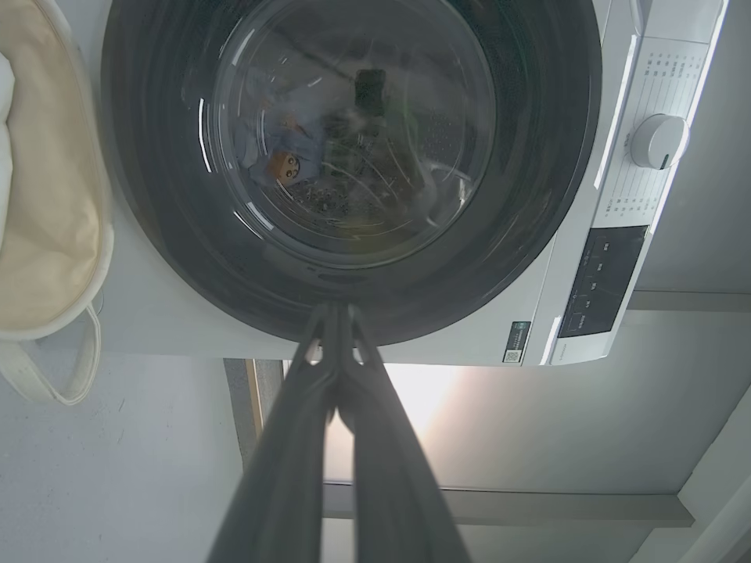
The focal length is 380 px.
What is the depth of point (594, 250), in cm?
47.1
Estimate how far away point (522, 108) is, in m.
0.397
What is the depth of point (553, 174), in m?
0.397
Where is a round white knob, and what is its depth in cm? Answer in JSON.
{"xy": [659, 143], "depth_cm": 44.1}
